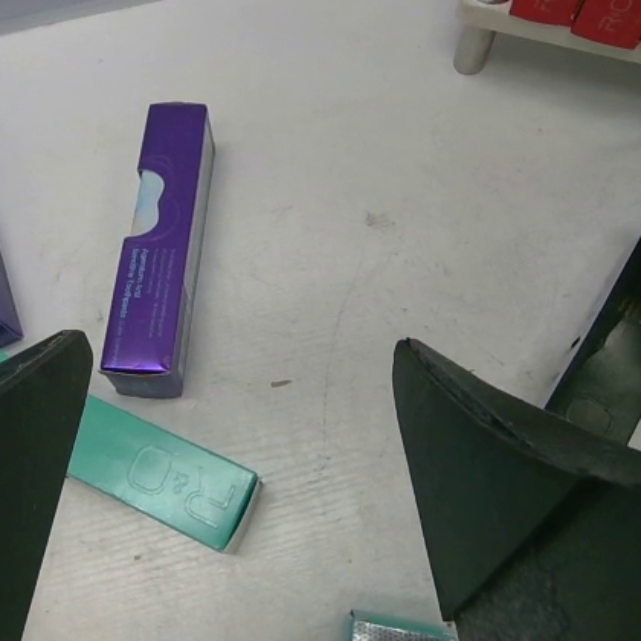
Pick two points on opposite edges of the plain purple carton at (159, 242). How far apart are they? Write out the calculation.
Real size: about 19.2 cm
Edge pixels: (138, 395), (179, 102)
Apparent size = sqrt((179 - 138)^2 + (395 - 102)^2) = 296 px
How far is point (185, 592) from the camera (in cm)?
31.3
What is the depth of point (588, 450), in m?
0.079
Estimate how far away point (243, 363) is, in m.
0.367
